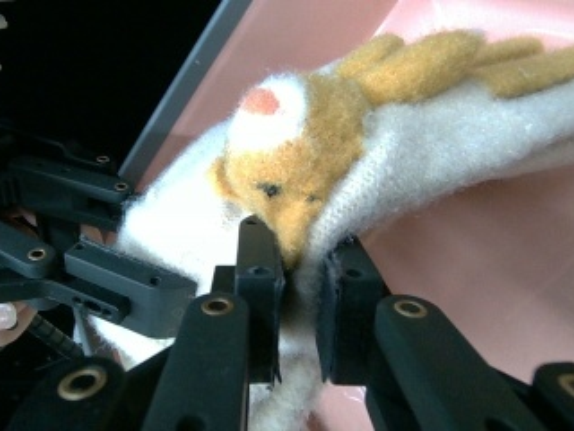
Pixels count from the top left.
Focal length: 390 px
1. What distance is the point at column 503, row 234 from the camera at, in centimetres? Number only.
17
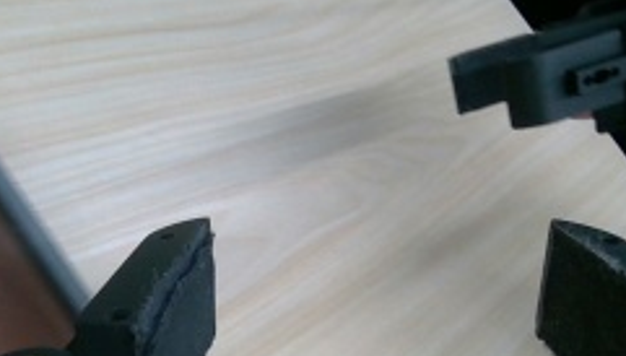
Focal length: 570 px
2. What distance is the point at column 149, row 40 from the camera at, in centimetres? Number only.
31
